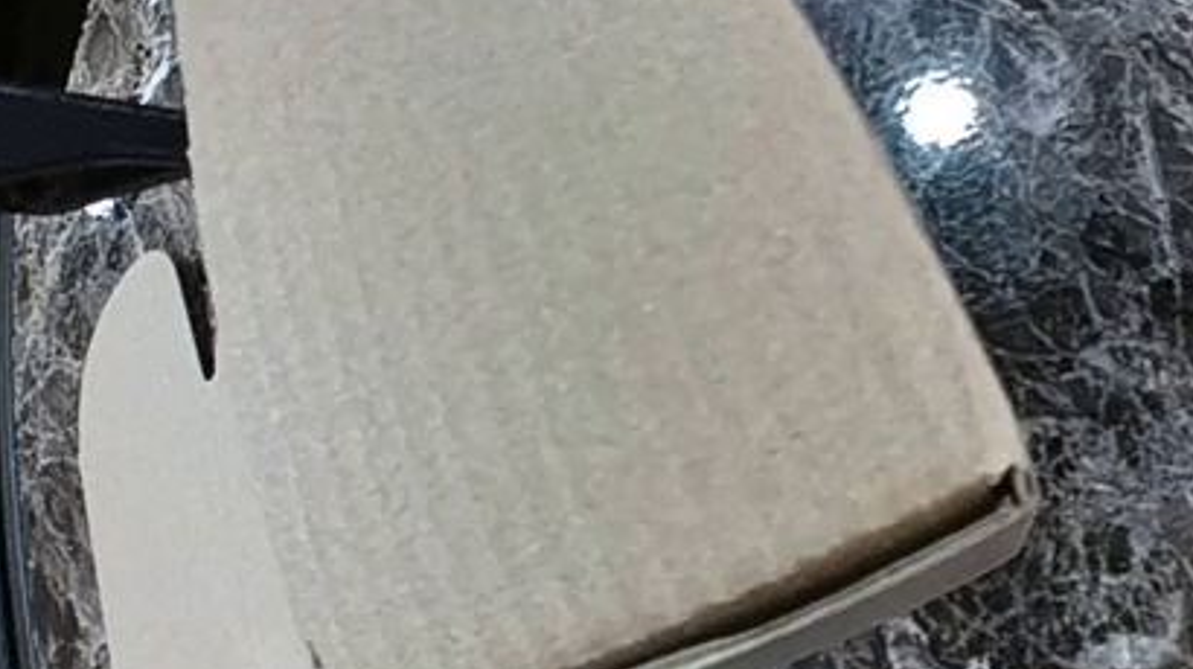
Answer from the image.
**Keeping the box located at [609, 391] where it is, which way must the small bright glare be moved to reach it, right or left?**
left

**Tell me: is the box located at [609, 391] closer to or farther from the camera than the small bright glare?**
closer

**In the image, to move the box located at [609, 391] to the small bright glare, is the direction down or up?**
up

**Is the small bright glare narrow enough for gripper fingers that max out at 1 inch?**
yes

